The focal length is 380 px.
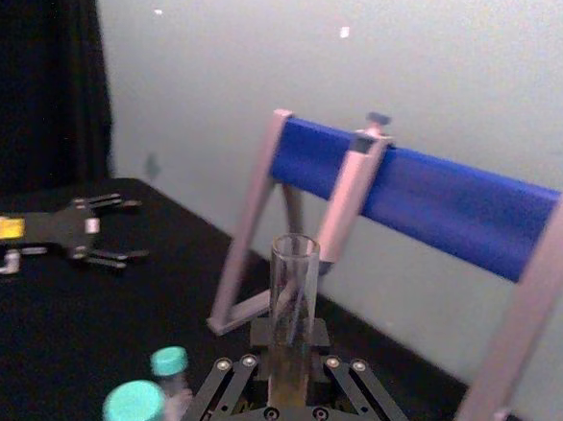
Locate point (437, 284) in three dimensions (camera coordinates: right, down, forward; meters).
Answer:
(0.182, 0.087, 0.447)

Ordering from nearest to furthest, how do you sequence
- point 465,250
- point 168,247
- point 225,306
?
point 465,250, point 225,306, point 168,247

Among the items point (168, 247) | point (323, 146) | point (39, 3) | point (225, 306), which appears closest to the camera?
point (323, 146)

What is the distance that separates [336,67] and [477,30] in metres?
0.163

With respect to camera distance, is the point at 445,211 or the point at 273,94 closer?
the point at 445,211

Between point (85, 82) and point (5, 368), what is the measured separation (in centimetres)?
72.2

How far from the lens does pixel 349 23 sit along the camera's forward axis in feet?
1.466

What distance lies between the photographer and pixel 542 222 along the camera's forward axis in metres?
0.255

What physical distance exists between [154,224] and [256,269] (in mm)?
234

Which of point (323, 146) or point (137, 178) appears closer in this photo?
point (323, 146)

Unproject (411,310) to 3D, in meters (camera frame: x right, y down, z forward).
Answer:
(0.163, 0.125, 0.477)

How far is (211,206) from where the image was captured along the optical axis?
74.1cm

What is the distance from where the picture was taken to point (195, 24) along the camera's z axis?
64.2 centimetres

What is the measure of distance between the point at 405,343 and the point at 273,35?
17.99 inches

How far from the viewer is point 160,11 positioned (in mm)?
704

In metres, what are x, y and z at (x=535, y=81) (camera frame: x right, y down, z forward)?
(0.225, -0.115, 0.338)

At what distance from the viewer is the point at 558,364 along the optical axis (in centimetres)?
37.4

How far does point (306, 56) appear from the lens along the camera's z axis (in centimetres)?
50.1

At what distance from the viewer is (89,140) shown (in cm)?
94.4

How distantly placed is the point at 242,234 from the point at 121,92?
0.638 metres

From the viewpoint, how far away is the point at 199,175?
746mm

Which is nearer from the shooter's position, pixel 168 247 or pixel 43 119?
pixel 168 247

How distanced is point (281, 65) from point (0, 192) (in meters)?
0.745
